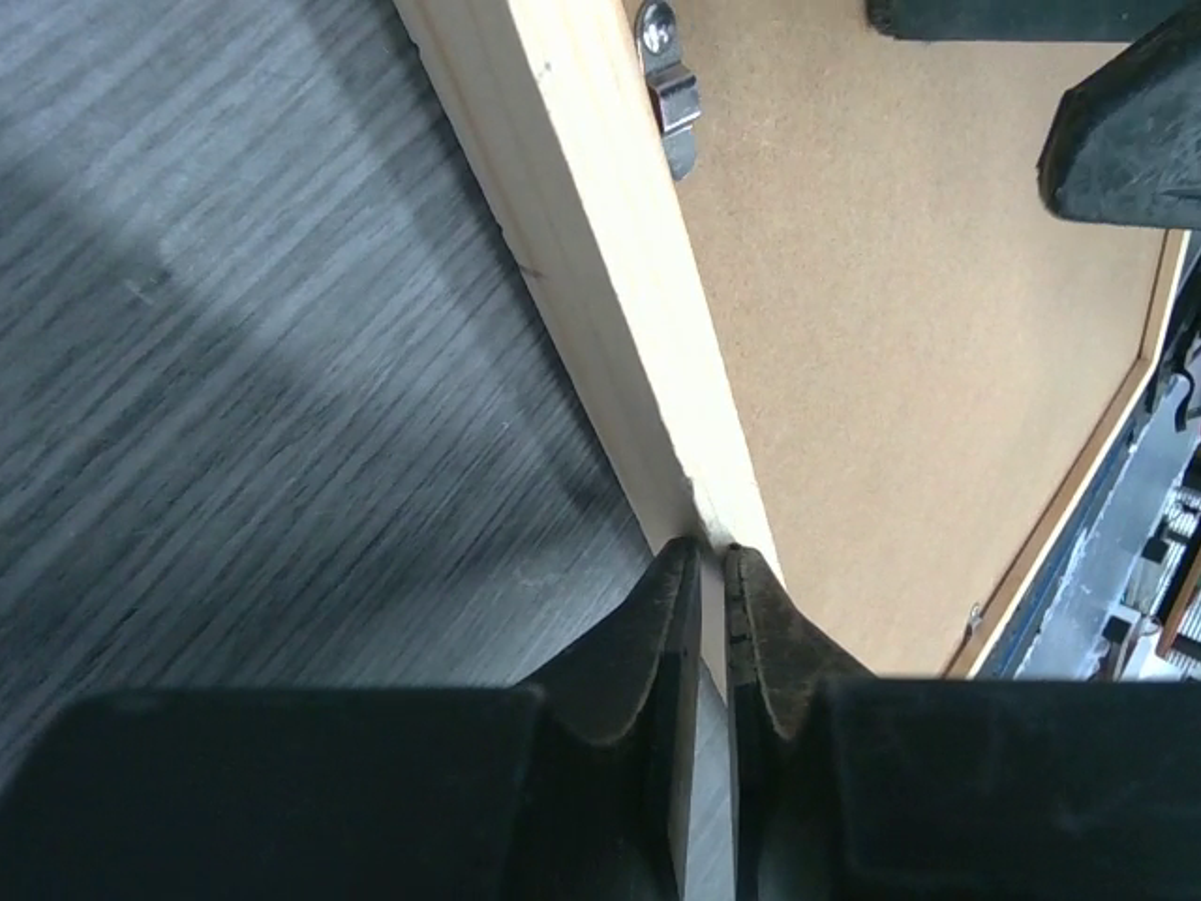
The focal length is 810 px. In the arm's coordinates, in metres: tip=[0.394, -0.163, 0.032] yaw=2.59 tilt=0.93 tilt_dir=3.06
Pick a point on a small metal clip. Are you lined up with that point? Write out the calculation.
Small metal clip: at (668, 76)
Going straight down, the gripper lands at: (650, 525)
Offset right in the image ≈ -0.001 m
Offset up in the image ≈ 0.079 m
Image right, in the arm's axes = (cos(yaw), sin(yaw)) = (cos(2.59), sin(2.59)) = (-0.852, 0.524)
Image up, in the arm's axes = (-sin(yaw), cos(yaw)) = (-0.524, -0.852)
Move = offset right * image right + offset up * image up = -0.001 * (-0.852, 0.524) + 0.079 * (-0.524, -0.852) = (-0.041, -0.068) m
Target = tip + move = (0.394, -0.163) + (-0.041, -0.068) = (0.353, -0.231) m
Distance to move = sqrt((-0.041)^2 + (-0.068)^2) = 0.079 m
Lined up (within 0.02 m)? 0.079 >= 0.02, so no
